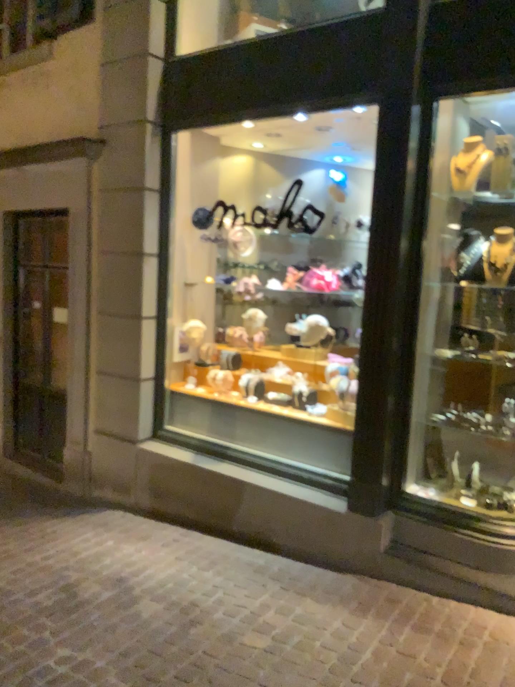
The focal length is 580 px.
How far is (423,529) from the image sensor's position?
3277 millimetres

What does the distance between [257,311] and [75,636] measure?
2.75 m

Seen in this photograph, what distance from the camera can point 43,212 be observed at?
191 inches

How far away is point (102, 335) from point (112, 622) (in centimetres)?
232

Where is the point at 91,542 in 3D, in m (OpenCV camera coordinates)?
(-1.09, 1.36, 3.81)

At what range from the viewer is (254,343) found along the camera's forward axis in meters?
4.73

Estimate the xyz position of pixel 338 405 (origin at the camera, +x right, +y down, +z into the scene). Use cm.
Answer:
(55, 47, 393)

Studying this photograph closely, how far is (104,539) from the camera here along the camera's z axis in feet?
12.6

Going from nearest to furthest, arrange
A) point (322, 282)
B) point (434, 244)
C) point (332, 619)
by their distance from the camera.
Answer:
point (332, 619)
point (434, 244)
point (322, 282)

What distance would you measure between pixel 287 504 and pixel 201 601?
32.4 inches

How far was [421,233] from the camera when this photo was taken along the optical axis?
334cm

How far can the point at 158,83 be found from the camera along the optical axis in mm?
4195

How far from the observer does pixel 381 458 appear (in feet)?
11.0

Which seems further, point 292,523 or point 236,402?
point 236,402

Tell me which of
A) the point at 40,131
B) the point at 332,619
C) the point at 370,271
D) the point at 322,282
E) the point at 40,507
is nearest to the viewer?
the point at 332,619

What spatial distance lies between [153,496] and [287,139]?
2873 mm

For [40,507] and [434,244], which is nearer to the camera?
[434,244]

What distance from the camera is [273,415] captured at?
13.4 feet

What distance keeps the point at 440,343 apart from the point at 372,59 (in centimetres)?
180

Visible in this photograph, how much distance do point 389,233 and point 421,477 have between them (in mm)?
1571

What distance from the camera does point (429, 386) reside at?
3.70 m

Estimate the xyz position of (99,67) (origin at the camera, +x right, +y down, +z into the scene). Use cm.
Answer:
(-121, -206, 444)
